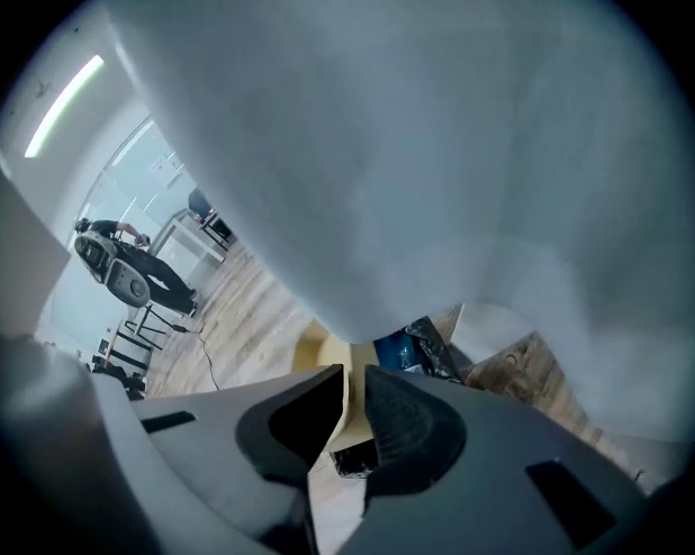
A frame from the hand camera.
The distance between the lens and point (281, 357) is 64.8 centimetres.
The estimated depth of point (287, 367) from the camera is 60.8 centimetres.
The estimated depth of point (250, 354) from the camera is 73.6 centimetres.
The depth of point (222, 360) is 81.0 centimetres.
